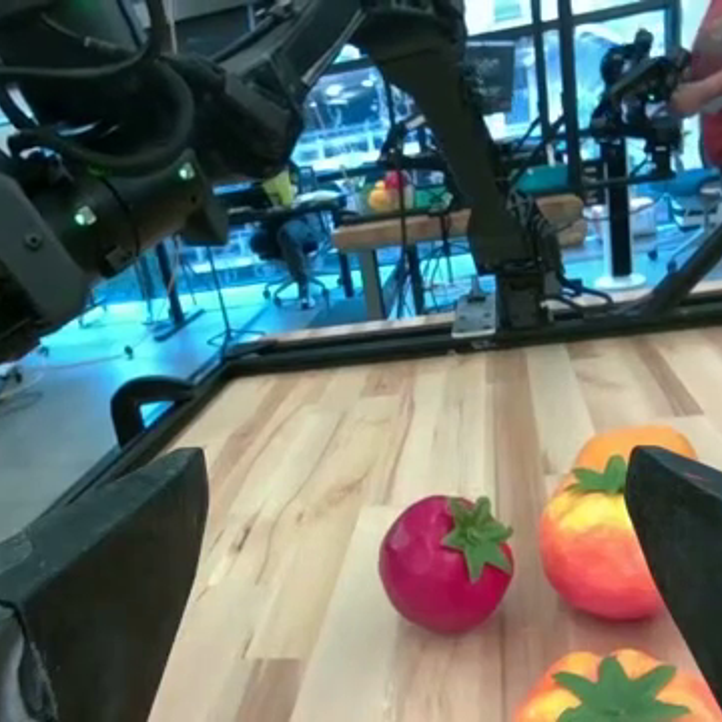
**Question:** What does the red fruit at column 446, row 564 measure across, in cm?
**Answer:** 6.6 cm.

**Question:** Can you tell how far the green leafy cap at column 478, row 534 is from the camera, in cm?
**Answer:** 32.3 cm.

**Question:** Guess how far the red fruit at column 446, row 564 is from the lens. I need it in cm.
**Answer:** 31.1 cm.

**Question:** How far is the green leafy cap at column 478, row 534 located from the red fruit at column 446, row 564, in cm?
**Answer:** 2.4 cm.

